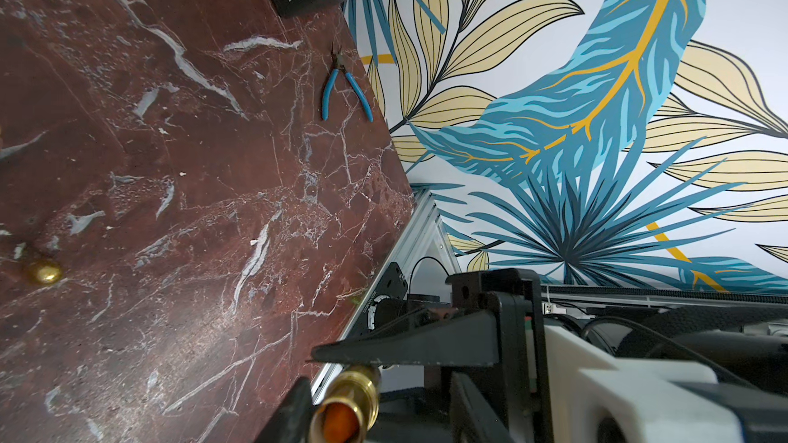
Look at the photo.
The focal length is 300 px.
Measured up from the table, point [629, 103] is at thirty-eight centimetres.
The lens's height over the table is thirty-four centimetres.
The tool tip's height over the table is twenty-eight centimetres.
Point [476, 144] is fourteen centimetres above the table.
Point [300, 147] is zero centimetres above the table.
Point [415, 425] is twenty-seven centimetres above the table.
